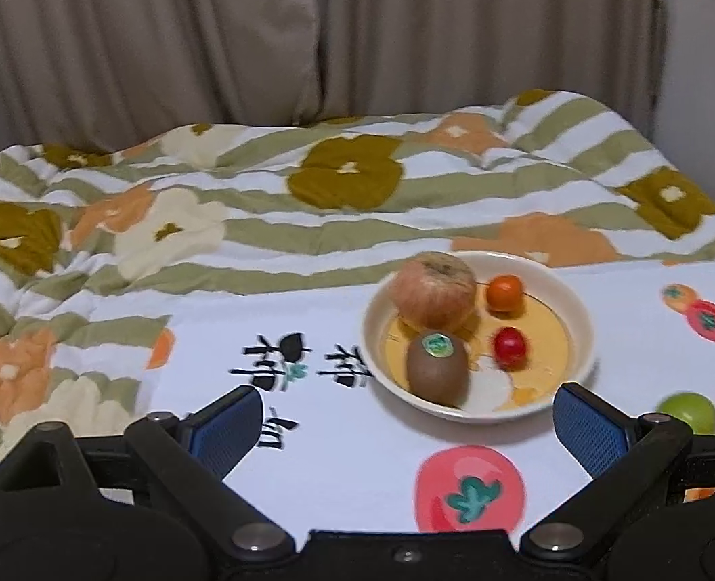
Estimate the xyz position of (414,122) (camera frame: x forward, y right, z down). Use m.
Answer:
(1.300, 0.147, -0.450)

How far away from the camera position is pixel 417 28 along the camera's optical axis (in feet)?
4.150

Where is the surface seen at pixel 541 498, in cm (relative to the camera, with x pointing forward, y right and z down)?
(30.1, 12.0, 14.0)

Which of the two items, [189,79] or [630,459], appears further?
[189,79]

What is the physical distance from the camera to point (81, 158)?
1343mm

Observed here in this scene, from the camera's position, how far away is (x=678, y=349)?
383mm

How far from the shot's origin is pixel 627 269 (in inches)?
19.05

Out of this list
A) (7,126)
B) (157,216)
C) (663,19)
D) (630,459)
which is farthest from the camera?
(7,126)

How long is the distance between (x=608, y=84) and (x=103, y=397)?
1546mm

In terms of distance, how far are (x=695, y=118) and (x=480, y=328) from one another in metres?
1.170

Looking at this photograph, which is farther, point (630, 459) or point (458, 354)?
point (458, 354)

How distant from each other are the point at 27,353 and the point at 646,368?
0.912 m

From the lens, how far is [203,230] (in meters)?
0.943

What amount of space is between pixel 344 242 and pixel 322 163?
0.957ft

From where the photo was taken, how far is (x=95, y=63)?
128.6 cm

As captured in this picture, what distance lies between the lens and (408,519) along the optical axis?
0.999 feet

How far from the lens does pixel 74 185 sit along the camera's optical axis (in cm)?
114.9

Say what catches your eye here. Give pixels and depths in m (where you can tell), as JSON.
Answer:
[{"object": "red cherry tomato", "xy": [512, 347], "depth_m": 0.379}, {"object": "flowered striped quilt", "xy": [309, 207], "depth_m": 1.000}, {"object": "apple", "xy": [434, 290], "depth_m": 0.387}, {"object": "green fruit", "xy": [688, 412]}, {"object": "cloth", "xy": [342, 458], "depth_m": 0.349}, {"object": "cream bowl", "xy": [579, 349], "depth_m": 0.378}]
